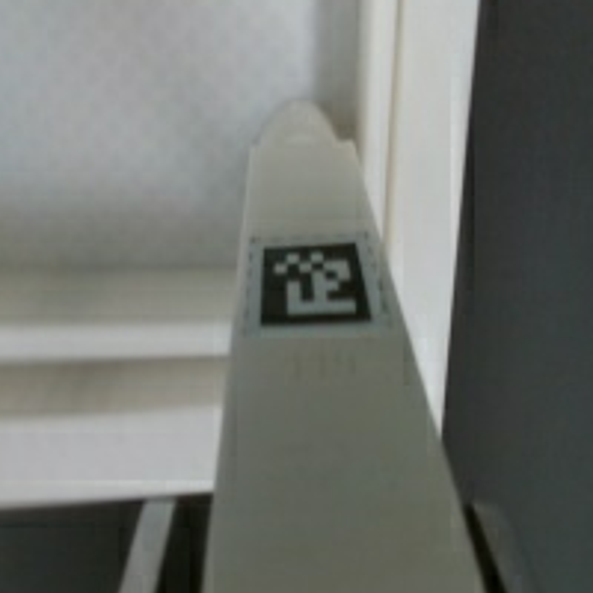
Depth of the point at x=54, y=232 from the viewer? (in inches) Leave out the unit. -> 6.7
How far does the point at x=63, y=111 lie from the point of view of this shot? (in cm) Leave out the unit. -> 16.0
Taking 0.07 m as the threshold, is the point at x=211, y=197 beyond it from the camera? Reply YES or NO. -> YES
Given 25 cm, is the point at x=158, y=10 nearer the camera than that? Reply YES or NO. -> YES
